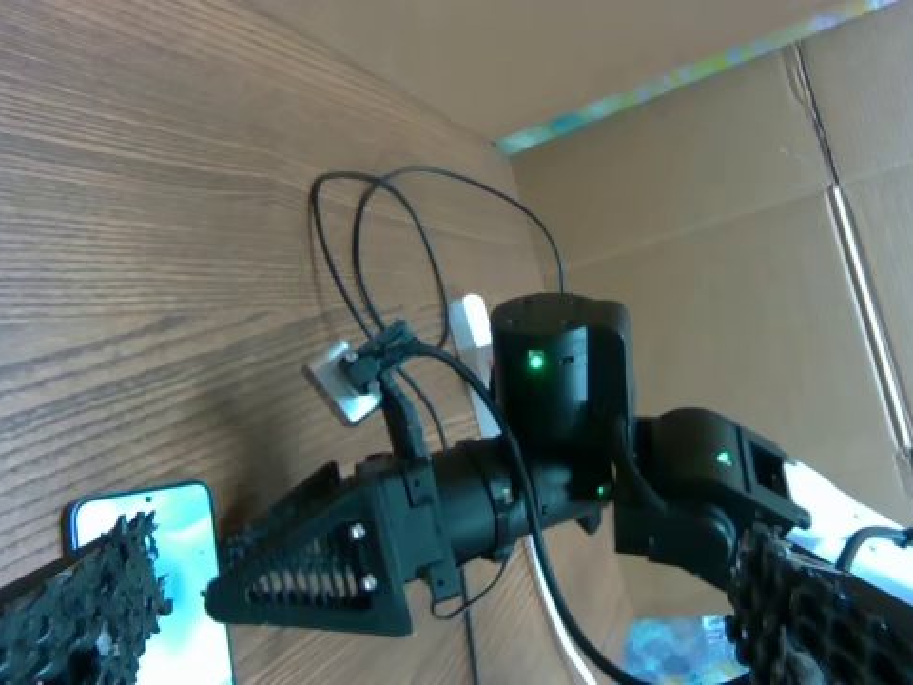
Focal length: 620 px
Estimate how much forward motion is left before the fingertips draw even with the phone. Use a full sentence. In the pointing direction, the distance still to close between the jaws and the phone is 129 millimetres.
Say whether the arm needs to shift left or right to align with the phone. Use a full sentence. The phone is positioned to the gripper's left.
